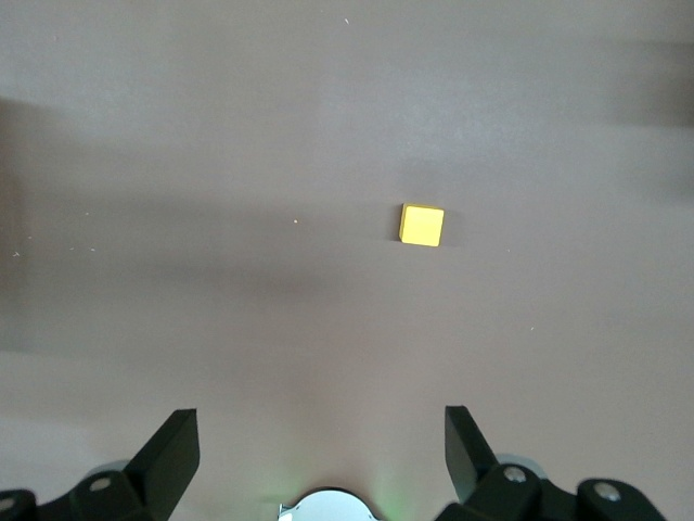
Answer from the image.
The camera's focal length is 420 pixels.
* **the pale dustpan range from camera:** not visible
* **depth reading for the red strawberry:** not in this picture
